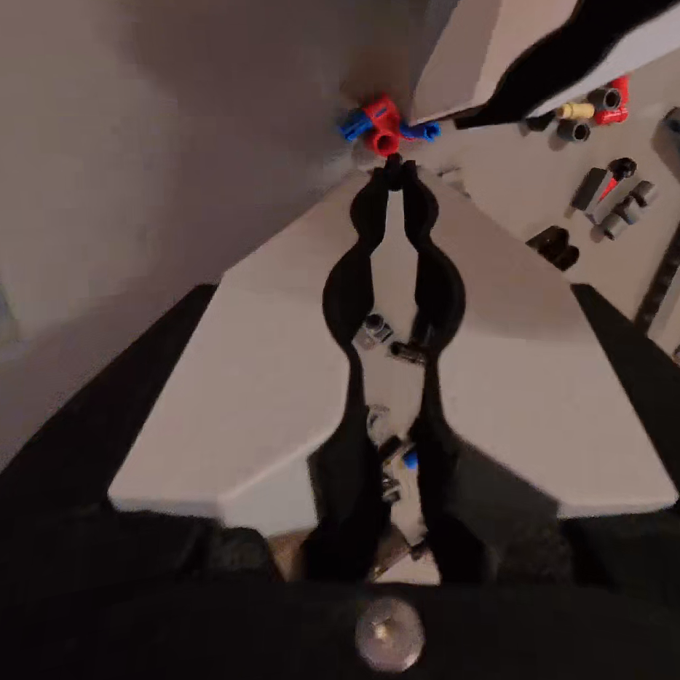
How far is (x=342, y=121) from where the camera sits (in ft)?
0.520

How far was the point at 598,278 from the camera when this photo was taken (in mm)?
209

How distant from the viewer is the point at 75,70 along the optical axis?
0.449 feet

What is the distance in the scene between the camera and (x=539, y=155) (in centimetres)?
18.1

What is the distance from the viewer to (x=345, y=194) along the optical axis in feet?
0.377

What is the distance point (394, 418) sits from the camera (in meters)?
0.209
